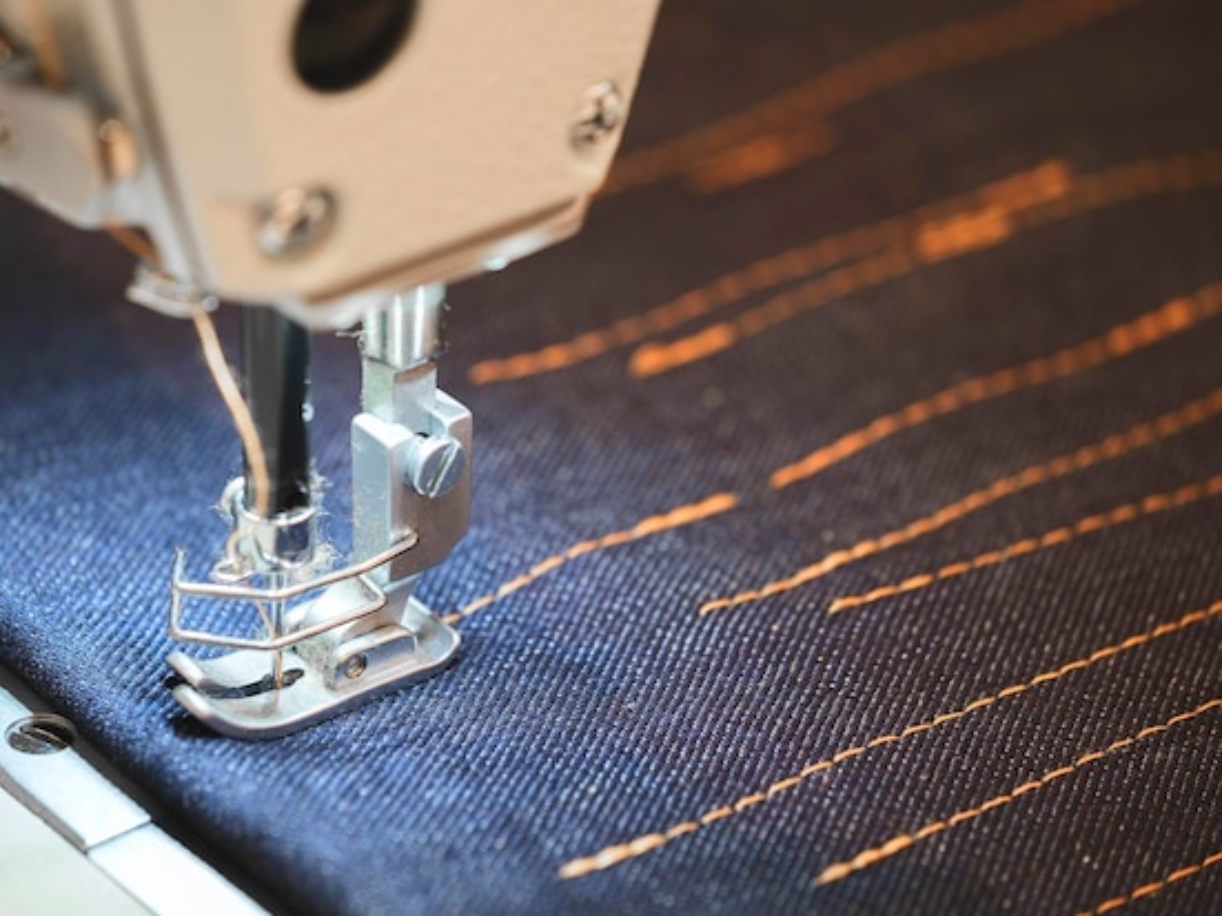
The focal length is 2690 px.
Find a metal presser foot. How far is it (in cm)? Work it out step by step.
Location: (296, 566)
Endpoints: (256, 735), (438, 287)
Span in pixels = sqrt((438 - 256)^2 + (735 - 287)^2) = 484 px
Physical span: about 4.5 cm
Depth = focal length * physical span / span in pixels = 2690 * 4.5 / 484 = 25.0 cm
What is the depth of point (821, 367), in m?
0.337
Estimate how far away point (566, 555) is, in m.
0.288
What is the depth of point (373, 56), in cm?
21.1
